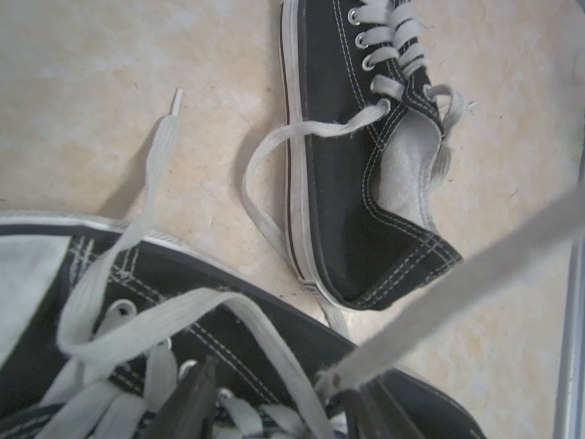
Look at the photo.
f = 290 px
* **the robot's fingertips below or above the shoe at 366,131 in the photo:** Below.
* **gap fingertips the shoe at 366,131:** 12 centimeters.
